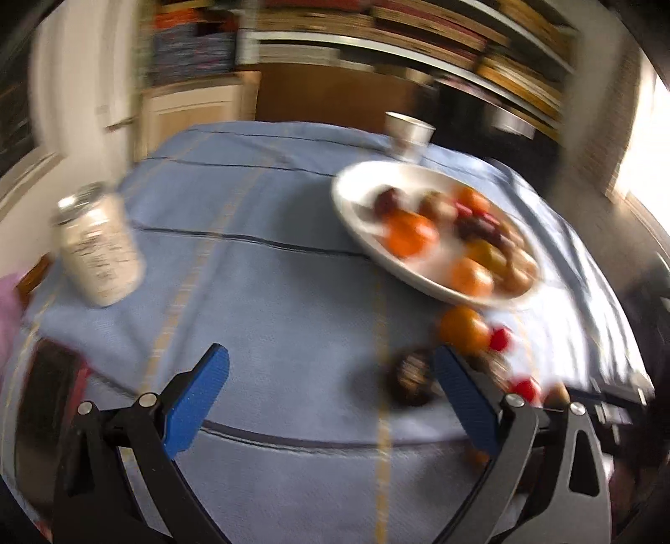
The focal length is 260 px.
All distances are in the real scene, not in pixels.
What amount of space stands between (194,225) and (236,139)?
0.935ft

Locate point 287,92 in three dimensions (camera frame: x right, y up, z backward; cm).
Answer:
(-21.1, 88.4, -100.0)

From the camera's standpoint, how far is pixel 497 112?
3.006ft

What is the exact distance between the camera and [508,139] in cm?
101.0

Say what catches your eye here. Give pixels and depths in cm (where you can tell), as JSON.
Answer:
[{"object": "white can", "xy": [98, 247]}, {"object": "bowl", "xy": [351, 209]}, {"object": "dark fruit", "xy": [413, 376], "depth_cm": 14.7}]

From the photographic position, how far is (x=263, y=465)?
11.4cm

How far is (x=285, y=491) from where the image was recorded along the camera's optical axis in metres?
0.105

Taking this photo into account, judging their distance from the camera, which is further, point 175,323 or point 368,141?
point 368,141

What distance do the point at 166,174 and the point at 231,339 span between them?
293 millimetres

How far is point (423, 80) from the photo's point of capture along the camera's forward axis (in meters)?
1.009

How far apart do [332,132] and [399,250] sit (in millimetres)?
407

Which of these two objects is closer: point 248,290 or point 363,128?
point 248,290

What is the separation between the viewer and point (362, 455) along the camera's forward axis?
0.414 ft

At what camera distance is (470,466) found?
0.119 metres

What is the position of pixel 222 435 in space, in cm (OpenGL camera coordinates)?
(-6.5, -9.5, -12.2)

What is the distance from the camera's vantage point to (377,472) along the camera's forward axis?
4.65 inches

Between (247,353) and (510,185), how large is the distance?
665mm

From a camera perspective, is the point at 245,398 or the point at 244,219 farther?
the point at 244,219
